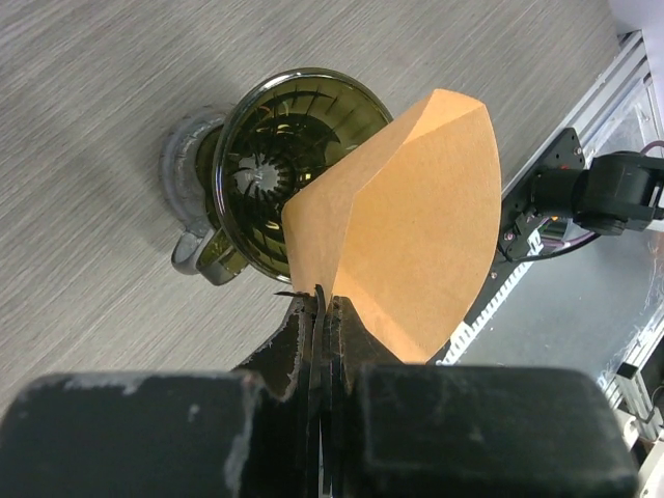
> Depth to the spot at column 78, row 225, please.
That's 11.8 in.
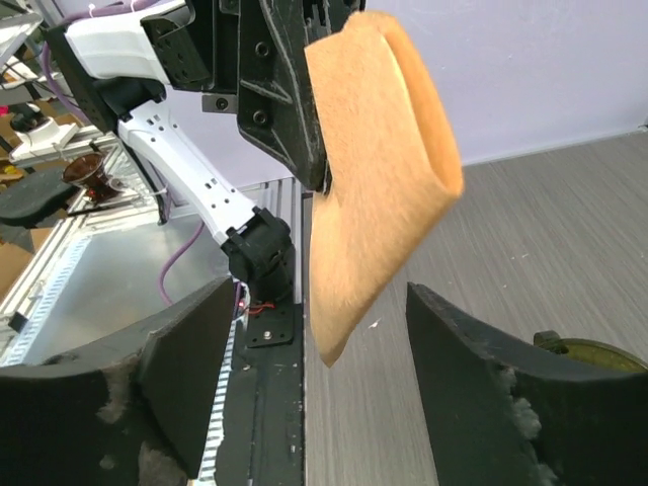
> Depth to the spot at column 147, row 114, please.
That's 19.2 in.
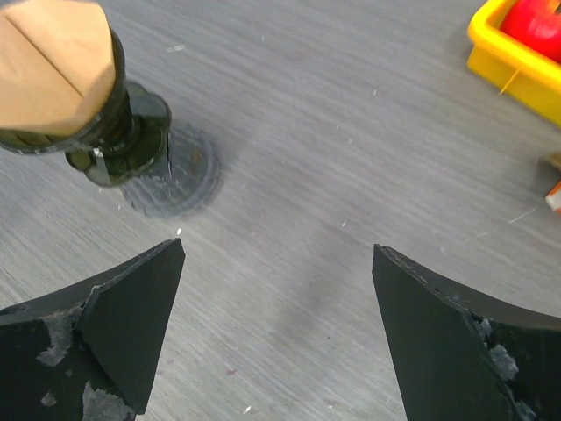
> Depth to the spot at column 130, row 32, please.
That's 17.9 in.
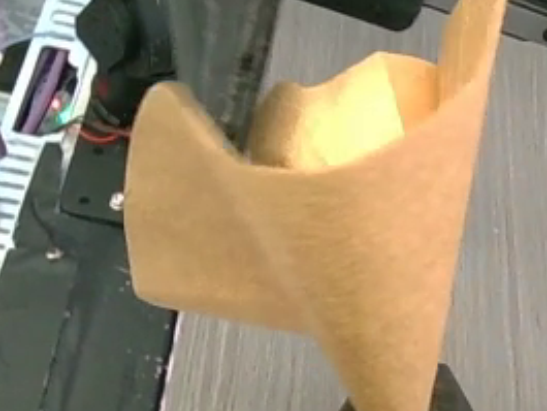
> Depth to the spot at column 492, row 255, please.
That's 22.9 in.
